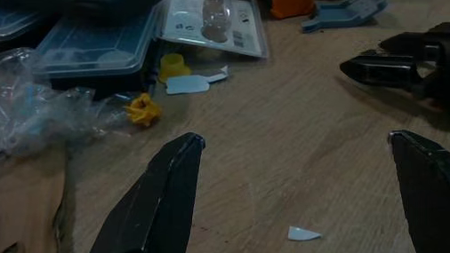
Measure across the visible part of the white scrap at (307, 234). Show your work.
Actual size ≈ 1.9 cm
Edges: (288, 232), (320, 237)
Apparent size = √((320 − 288)² + (237 − 232)²) = 32 px
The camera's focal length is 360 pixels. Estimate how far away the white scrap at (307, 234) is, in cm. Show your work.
Depth = focal length × actual size ÷ apparent size = 360 × 1.9 ÷ 32 = 21.4 cm
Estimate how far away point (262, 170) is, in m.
0.252
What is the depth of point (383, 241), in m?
0.210
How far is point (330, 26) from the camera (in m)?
0.423
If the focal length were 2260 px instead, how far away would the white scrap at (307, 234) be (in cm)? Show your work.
Depth = focal length × actual size ÷ apparent size = 2260 × 1.9 ÷ 32 = 134.2 cm
